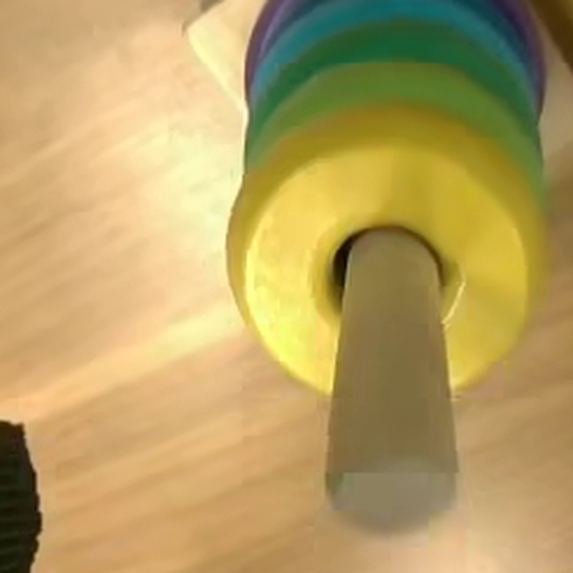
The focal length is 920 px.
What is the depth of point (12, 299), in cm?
29.5
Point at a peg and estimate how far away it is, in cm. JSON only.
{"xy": [392, 397], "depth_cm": 10.0}
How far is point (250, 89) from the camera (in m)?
0.224
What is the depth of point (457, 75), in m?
0.158
